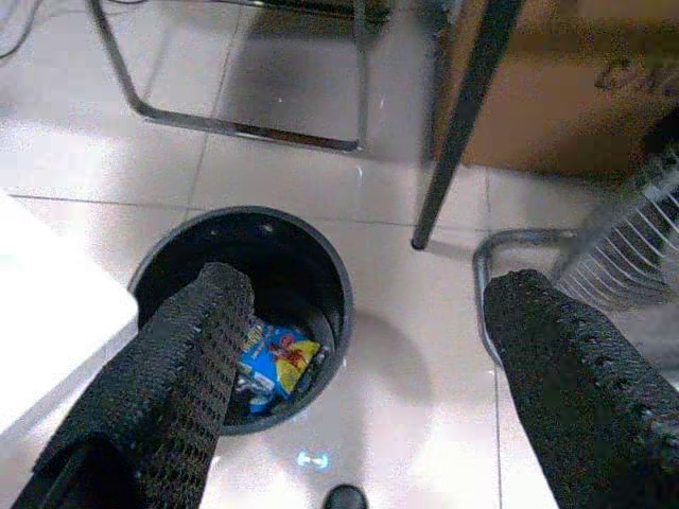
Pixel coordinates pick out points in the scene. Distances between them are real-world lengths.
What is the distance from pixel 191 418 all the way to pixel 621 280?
436mm

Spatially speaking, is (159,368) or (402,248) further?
(402,248)

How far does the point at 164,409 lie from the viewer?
0.059 meters

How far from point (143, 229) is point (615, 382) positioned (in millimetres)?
871

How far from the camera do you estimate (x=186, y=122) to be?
89.7 cm

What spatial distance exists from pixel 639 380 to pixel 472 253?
74.7 cm

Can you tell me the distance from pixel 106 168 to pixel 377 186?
0.554 m

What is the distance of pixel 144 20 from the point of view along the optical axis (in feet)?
3.331

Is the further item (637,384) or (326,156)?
(326,156)

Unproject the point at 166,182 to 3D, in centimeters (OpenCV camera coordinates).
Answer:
(-34.6, -13.7, 85.7)

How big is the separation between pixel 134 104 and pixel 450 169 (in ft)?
2.233

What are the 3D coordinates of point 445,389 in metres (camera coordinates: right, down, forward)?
(0.173, 0.224, 0.691)

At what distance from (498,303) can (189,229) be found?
0.469m

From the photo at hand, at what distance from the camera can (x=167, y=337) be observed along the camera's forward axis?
6.8 centimetres

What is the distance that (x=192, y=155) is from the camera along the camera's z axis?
87.7cm

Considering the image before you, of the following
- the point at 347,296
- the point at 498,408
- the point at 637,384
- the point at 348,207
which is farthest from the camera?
the point at 348,207

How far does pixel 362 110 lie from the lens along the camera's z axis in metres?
0.888

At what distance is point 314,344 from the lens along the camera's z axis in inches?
27.47

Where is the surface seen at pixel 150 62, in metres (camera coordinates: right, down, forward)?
(-0.429, -0.432, 0.968)

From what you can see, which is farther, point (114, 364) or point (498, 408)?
point (498, 408)

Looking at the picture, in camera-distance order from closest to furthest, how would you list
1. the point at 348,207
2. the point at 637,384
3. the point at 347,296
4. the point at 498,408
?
the point at 637,384
the point at 347,296
the point at 498,408
the point at 348,207

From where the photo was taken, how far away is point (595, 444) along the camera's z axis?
0.063 metres

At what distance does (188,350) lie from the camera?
0.216 ft
